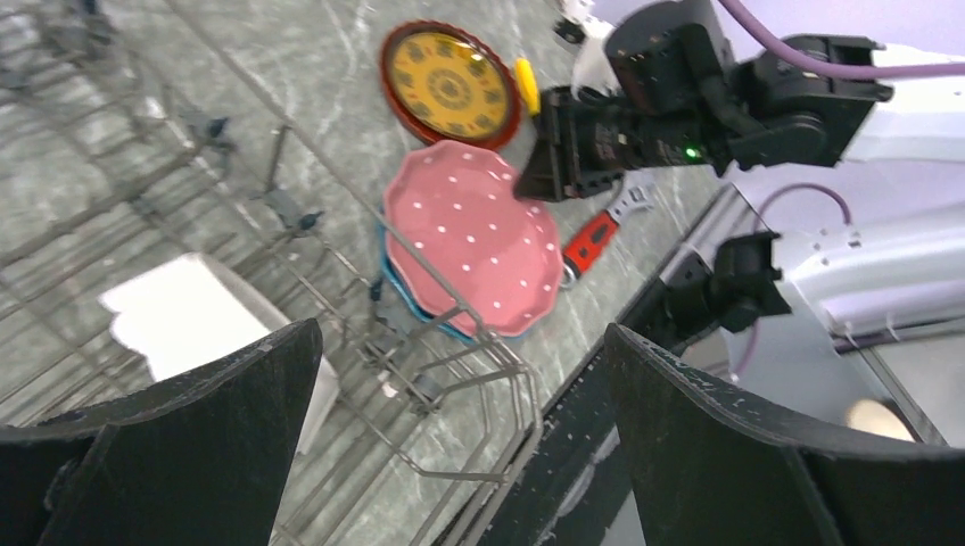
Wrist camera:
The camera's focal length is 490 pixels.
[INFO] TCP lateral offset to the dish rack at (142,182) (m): left: 0.26
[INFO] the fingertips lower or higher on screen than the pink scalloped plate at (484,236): lower
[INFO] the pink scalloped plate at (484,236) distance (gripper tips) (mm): 338
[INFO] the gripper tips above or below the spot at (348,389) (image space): above
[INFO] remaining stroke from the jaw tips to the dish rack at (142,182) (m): 0.21
